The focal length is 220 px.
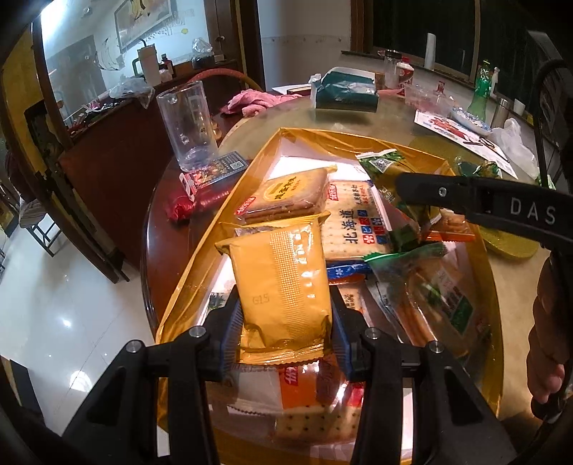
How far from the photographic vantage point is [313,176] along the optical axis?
0.583ft

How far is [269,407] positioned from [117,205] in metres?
1.121

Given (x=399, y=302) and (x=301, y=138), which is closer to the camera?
(x=399, y=302)

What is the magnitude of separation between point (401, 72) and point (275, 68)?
52.50 inches

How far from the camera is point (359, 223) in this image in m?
0.170

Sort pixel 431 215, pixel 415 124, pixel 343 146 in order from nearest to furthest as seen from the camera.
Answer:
pixel 431 215
pixel 343 146
pixel 415 124

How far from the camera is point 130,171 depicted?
2.790 ft

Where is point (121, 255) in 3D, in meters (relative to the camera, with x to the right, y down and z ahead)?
(-0.951, 0.111, 1.026)

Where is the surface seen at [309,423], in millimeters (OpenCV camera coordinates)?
(14, 103, 88)

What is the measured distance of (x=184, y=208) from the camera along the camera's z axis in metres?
0.255

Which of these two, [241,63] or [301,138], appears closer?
[301,138]

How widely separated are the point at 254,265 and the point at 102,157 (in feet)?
3.513

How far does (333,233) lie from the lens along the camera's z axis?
0.538ft

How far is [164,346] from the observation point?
72 mm

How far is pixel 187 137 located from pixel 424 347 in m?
0.382

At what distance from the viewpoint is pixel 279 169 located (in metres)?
0.261

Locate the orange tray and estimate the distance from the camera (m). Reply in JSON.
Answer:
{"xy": [253, 167], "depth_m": 0.208}

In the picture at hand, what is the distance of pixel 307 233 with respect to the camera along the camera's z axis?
0.336 feet

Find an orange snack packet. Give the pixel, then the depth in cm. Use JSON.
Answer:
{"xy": [281, 286], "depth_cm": 9.8}
